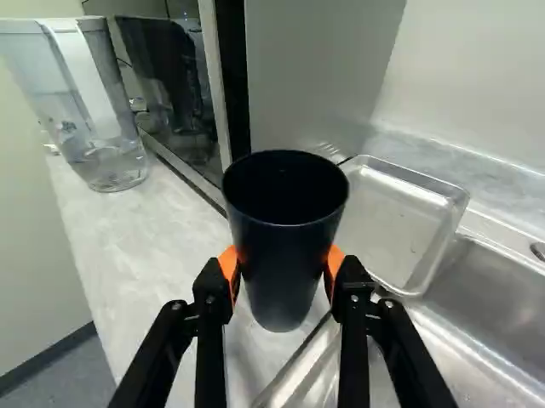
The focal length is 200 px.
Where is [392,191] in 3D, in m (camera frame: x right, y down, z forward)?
(0.247, -0.046, 0.443)

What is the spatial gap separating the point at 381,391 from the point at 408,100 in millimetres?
517

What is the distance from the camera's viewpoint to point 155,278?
0.849 feet

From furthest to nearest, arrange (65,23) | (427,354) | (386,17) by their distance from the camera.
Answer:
(386,17)
(65,23)
(427,354)

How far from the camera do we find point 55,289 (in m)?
0.669

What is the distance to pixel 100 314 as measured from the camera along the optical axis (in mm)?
221

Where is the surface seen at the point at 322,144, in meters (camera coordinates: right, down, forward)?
(0.075, -0.122, 0.360)

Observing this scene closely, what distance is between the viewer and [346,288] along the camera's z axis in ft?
0.402

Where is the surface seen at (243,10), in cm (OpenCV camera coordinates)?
(-3.0, -16.9, 16.6)

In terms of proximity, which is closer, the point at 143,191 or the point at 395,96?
the point at 143,191

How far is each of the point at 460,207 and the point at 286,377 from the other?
397mm

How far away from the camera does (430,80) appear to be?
1.309 feet

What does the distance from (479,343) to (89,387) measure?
3.242 ft

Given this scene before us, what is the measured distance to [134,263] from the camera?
10.75 inches

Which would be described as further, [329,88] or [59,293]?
[59,293]

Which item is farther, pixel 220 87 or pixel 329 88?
pixel 329 88

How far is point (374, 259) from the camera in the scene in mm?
295

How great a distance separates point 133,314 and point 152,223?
147mm

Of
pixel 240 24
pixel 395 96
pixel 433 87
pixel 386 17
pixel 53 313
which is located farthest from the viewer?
pixel 53 313

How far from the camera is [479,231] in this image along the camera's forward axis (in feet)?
1.148

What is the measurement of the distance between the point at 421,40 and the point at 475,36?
8.7cm

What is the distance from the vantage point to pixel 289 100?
0.254 m

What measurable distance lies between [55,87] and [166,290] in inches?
11.45
